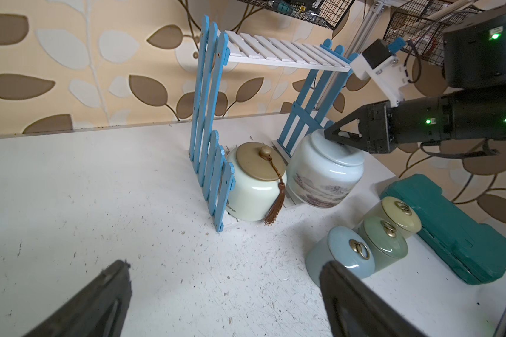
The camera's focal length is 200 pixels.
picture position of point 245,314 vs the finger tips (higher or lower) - lower
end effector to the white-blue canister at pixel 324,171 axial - 23.6 cm
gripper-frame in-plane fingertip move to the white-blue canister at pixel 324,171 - right: 16.8 cm, down: 8.9 cm
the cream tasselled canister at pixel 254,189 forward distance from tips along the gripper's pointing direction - 22.6 cm
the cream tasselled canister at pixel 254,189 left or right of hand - right
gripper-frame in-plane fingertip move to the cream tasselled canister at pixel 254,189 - right: 4.7 cm, down: 11.8 cm
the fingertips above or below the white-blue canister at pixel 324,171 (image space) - below
